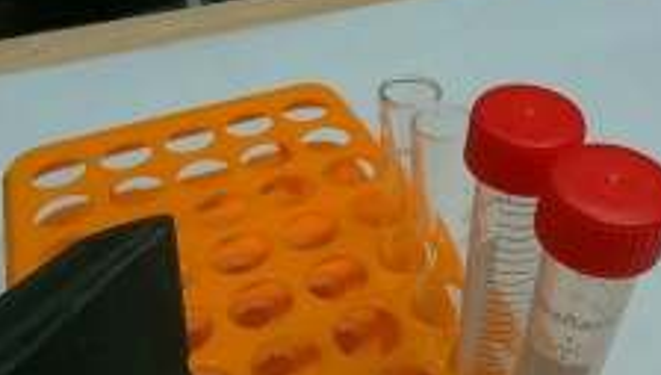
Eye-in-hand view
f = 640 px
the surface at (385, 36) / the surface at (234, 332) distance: 28 cm.
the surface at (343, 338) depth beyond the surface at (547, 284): 7 cm.
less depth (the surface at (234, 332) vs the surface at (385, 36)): The surface at (234, 332).
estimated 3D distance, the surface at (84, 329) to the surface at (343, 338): 11 cm.
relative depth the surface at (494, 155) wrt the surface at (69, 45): -36 cm.
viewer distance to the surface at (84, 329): 7 cm.
